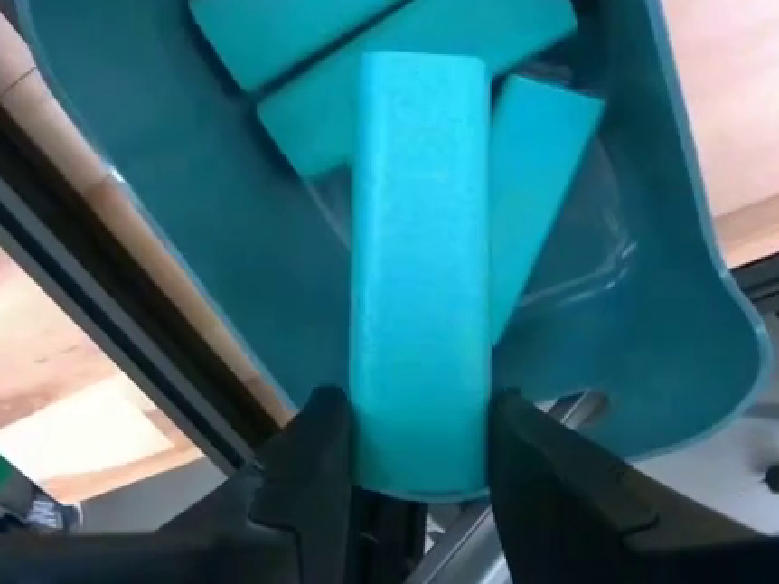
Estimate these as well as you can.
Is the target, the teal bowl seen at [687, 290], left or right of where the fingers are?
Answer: Right.
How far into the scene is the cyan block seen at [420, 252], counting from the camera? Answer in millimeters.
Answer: 98 mm.
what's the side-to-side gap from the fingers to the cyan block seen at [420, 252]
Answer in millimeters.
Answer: 1 mm left.
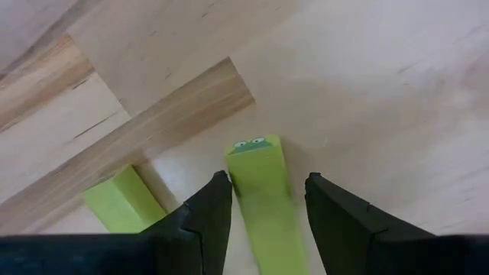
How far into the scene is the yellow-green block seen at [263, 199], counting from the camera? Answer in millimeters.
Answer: 109 mm.
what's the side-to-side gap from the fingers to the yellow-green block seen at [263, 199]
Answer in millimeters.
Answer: 3 mm left.
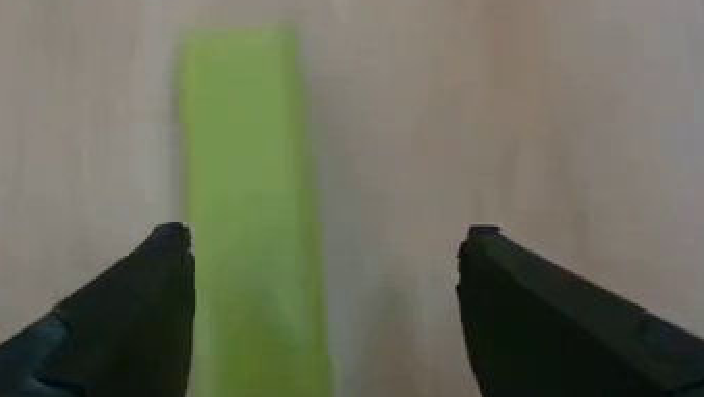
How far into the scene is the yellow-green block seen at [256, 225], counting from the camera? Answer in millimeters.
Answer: 127 mm.
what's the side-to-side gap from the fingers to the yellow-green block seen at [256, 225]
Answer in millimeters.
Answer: 12 mm left.
